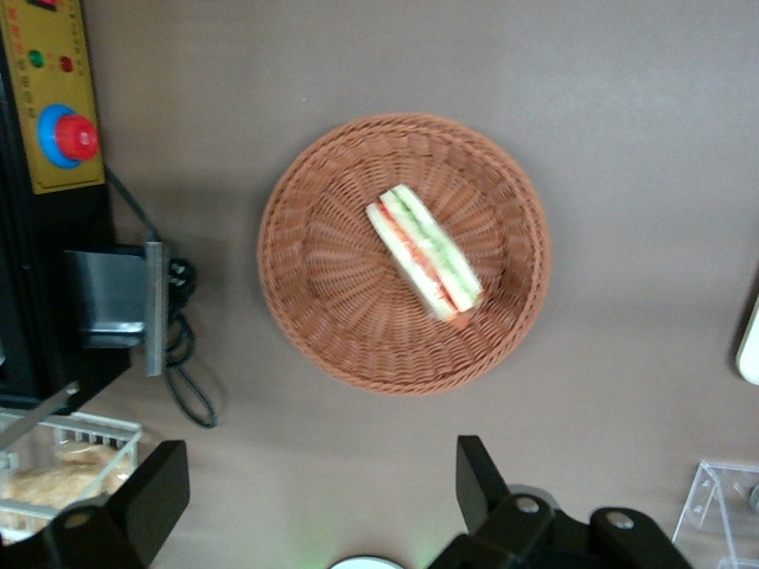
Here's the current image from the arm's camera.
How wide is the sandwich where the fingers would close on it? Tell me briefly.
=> Somewhere near 5.3 cm.
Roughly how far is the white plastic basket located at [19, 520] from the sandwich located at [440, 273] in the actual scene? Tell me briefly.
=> Around 56.0 cm, point to point.
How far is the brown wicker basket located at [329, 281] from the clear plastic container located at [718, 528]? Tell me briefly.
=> Best guess: 60.0 cm.
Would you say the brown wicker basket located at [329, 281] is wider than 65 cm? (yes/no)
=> no
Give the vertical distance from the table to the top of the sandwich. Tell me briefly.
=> Its top is 12.9 cm up.
